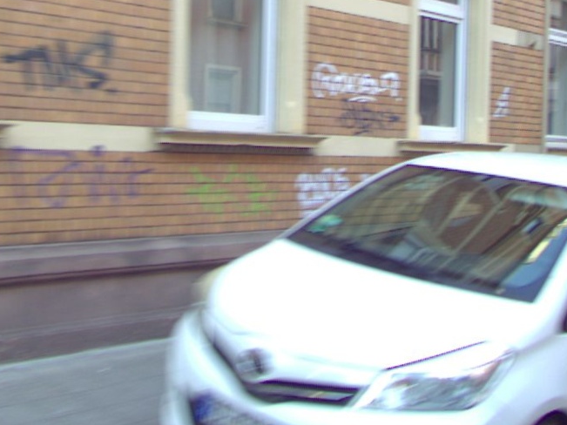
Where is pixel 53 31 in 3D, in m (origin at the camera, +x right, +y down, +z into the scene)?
(-1.55, -1.17, 5.64)

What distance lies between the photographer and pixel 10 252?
5.45 metres

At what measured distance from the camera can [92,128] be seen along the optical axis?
5.95 meters

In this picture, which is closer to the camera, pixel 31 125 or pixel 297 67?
pixel 31 125

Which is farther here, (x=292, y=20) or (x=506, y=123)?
(x=506, y=123)

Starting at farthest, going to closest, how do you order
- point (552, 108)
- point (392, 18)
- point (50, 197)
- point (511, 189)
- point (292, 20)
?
point (552, 108), point (392, 18), point (292, 20), point (50, 197), point (511, 189)

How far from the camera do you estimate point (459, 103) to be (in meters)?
9.80

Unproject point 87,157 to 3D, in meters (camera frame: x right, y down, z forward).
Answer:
(-1.38, -0.37, 5.95)

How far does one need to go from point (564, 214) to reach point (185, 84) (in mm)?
3798

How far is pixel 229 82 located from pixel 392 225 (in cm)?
294

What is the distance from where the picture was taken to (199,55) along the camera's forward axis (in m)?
7.36

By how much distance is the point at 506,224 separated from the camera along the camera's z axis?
17.1ft

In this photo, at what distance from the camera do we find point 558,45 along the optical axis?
12.1 metres

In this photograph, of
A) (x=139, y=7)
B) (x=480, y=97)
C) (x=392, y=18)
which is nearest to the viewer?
(x=139, y=7)

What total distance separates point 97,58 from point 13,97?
28.4 inches

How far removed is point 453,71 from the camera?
391 inches

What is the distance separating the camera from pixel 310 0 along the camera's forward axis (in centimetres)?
759

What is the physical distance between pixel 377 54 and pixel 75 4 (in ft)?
11.2

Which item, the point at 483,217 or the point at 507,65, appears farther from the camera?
the point at 507,65

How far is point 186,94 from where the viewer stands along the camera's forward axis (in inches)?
258

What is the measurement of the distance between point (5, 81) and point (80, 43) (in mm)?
645

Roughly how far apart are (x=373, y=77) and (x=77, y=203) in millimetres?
3454

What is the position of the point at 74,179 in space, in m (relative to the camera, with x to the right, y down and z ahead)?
(-1.45, -0.22, 5.86)
